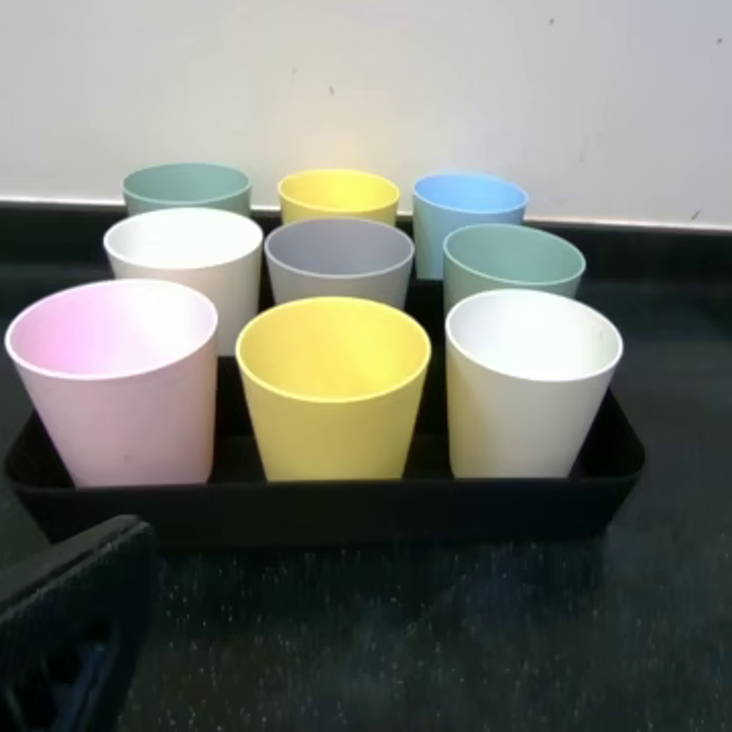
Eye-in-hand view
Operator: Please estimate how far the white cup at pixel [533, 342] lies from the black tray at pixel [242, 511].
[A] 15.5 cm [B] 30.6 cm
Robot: [A] 15.5 cm
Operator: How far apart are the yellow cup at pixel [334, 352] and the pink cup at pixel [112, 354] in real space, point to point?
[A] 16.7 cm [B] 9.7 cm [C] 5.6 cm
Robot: [B] 9.7 cm
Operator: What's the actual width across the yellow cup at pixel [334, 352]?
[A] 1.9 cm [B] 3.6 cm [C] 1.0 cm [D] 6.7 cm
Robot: [D] 6.7 cm
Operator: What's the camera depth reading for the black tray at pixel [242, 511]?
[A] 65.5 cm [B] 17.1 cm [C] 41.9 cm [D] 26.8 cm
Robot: [D] 26.8 cm
